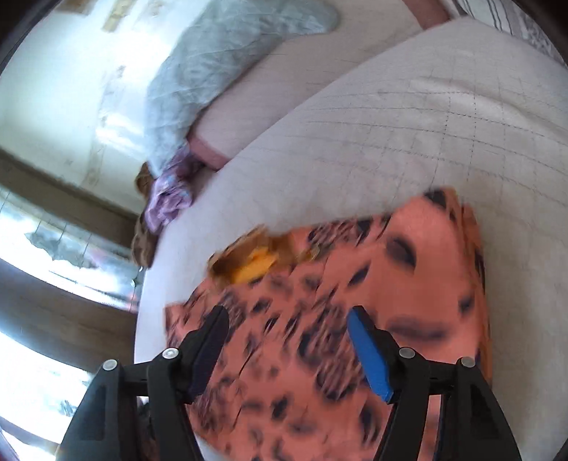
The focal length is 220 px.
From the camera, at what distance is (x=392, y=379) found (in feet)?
0.191

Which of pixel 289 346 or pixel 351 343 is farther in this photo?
pixel 289 346

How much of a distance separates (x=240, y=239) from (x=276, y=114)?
366mm

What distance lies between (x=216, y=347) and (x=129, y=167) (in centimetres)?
161.0

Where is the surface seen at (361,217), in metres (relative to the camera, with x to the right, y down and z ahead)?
(0.076, -0.014, 0.214)

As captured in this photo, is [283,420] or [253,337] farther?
[253,337]

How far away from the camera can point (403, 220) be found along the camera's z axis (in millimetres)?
150

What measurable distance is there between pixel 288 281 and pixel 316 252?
39mm

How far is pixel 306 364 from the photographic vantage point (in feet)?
0.501

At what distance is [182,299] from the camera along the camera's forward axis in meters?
0.431

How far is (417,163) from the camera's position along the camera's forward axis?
0.188m

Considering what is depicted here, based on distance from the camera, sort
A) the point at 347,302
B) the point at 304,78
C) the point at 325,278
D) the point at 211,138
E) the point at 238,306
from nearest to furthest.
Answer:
the point at 347,302 → the point at 325,278 → the point at 238,306 → the point at 304,78 → the point at 211,138

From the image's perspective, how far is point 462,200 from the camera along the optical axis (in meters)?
0.141

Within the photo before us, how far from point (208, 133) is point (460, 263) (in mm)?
630

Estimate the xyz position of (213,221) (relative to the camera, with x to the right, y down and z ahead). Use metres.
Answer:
(-0.152, -0.021, 0.472)

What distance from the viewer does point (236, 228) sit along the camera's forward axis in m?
0.383

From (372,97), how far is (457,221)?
0.259 metres

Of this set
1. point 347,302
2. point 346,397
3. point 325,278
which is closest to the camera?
point 346,397

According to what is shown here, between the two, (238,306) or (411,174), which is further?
(238,306)

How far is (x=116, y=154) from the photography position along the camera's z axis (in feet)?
3.779

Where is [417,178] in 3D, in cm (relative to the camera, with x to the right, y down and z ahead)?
(12.6, -5.2, 18.2)

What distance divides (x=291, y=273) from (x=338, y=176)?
0.423 ft

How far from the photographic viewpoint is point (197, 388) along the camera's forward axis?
61 mm
